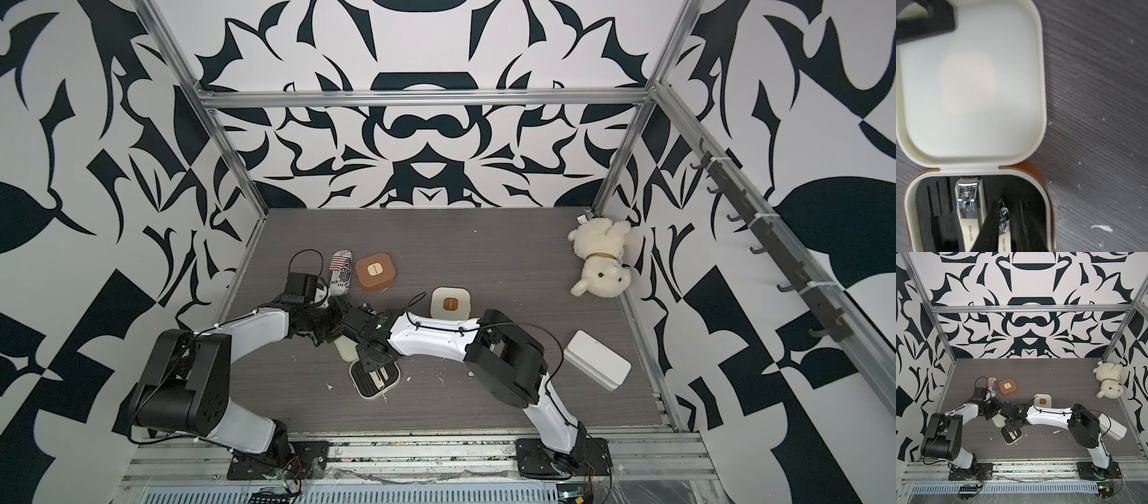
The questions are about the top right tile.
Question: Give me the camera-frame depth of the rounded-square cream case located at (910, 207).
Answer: 9.5 cm

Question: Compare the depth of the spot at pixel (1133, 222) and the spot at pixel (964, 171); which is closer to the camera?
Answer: the spot at pixel (964, 171)

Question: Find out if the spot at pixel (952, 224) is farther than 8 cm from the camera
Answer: yep

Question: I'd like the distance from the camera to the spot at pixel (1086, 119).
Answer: 10.2 cm

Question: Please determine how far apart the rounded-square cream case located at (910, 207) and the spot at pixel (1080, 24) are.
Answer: 16.4 cm

